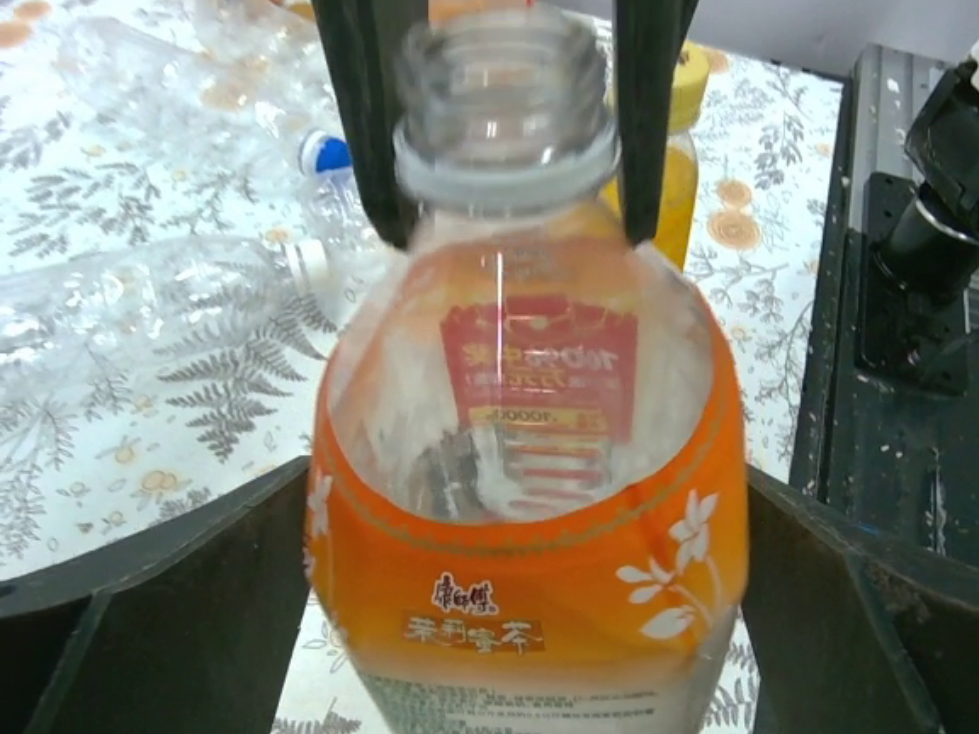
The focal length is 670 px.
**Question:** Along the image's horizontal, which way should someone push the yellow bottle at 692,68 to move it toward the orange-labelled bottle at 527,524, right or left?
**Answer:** Left

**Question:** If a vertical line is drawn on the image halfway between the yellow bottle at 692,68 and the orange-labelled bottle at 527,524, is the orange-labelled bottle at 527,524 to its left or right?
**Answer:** Left

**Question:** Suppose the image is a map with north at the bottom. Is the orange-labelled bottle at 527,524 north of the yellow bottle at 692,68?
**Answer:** Yes

